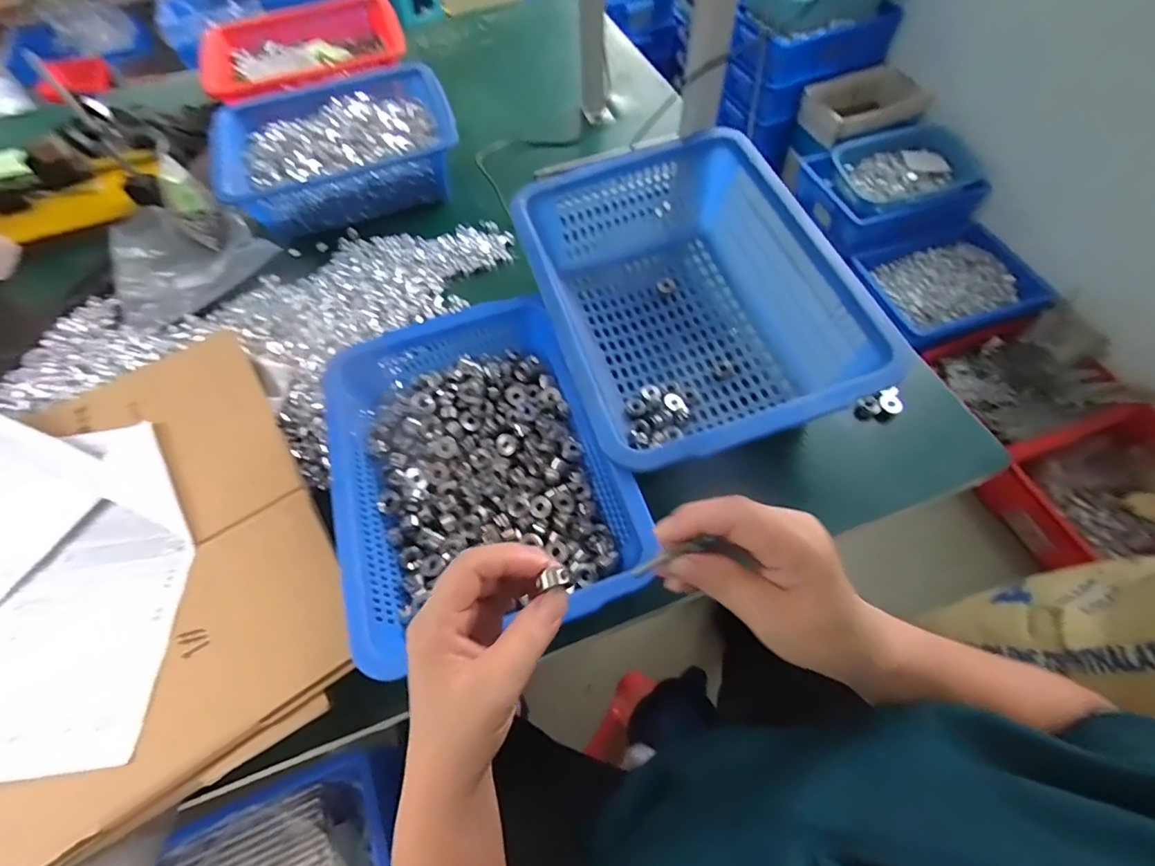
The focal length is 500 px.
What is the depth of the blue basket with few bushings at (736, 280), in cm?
53.0
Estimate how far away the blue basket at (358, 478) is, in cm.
46.4
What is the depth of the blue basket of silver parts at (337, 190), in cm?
73.8
